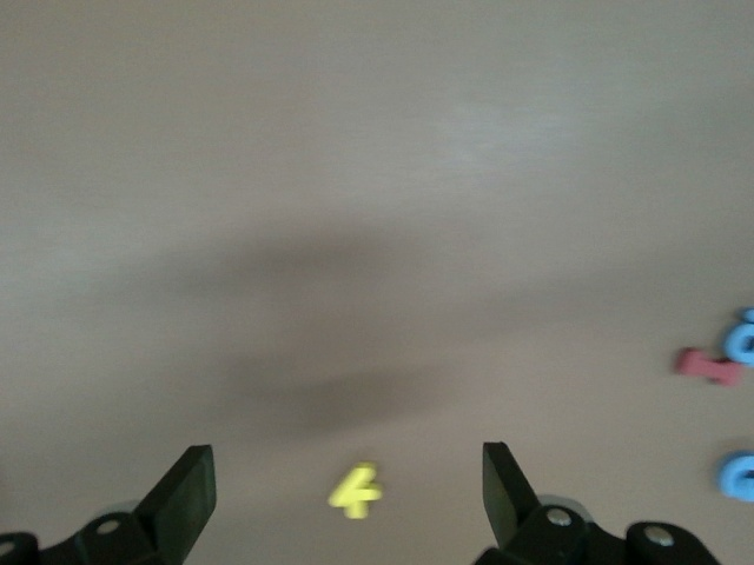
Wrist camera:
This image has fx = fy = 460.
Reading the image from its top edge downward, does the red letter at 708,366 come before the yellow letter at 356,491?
yes
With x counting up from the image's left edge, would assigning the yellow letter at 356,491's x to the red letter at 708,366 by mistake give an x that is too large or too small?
too small
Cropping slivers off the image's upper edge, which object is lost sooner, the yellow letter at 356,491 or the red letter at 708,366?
the red letter
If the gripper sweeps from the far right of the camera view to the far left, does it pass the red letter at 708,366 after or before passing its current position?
before
